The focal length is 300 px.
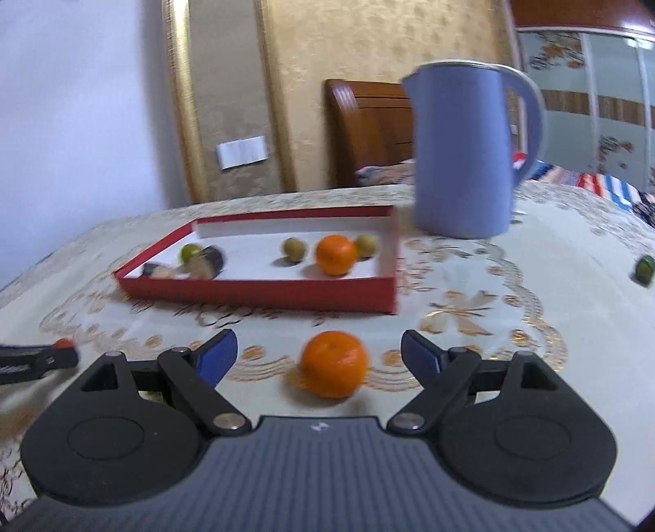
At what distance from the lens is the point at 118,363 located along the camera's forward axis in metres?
0.074

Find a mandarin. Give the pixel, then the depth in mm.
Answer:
[334,364], 171 mm

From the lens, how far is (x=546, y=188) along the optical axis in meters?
0.548

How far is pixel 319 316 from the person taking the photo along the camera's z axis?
0.263 m

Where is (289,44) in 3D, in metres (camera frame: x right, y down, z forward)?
(-0.124, -0.899, 1.046)

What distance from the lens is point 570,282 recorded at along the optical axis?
23.8cm

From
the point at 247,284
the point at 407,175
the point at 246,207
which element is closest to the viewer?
the point at 247,284

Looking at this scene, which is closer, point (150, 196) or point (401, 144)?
point (150, 196)

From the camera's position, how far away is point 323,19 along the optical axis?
1.082 m

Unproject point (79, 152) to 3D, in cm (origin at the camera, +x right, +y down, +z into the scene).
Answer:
(-83.6, -37.3, 77.5)

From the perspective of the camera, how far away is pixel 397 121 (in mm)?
1350

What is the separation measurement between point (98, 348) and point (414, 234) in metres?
0.406

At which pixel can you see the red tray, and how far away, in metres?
(262,292), 0.268 metres

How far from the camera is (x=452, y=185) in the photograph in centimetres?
35.8

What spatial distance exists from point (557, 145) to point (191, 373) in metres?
3.817

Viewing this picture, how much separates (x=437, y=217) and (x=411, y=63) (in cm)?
154.5

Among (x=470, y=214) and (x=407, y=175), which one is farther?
(x=407, y=175)

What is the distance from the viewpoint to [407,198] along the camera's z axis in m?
0.555

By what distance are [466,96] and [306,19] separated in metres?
1.152

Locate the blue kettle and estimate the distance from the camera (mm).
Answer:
(462, 155), 338 mm
